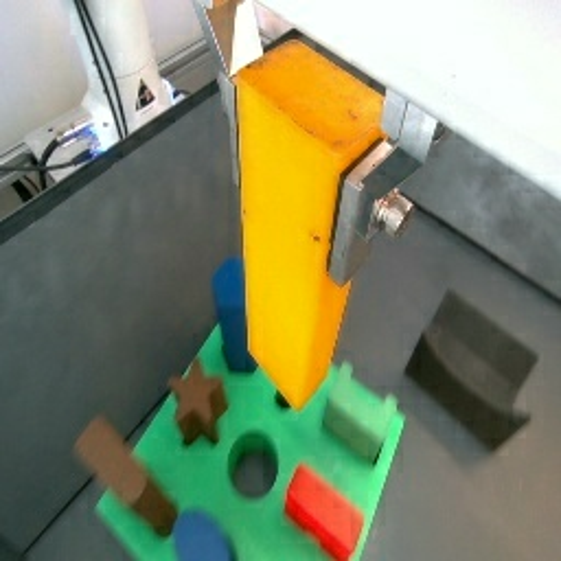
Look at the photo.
**How much distance lies between the surface at (71,399) and the surface at (47,20), point to point?**
0.687 meters.

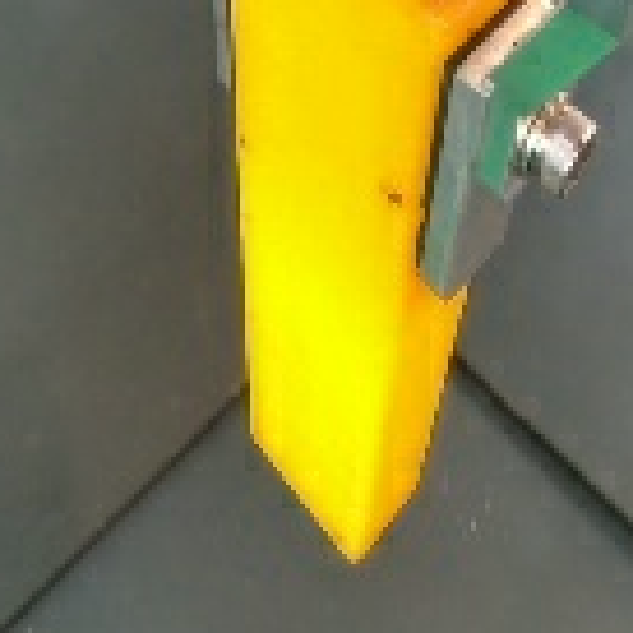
**How much distance lies between the surface at (579,432) and the surface at (330,191), point to point?**
0.286 meters.

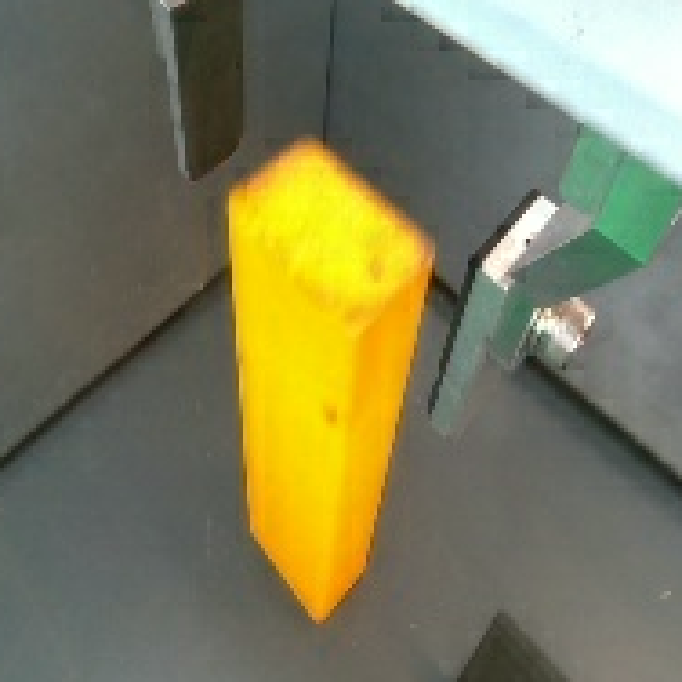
**How much distance lies between the surface at (553,252) and the surface at (310,375), point to point?**
0.071 meters.

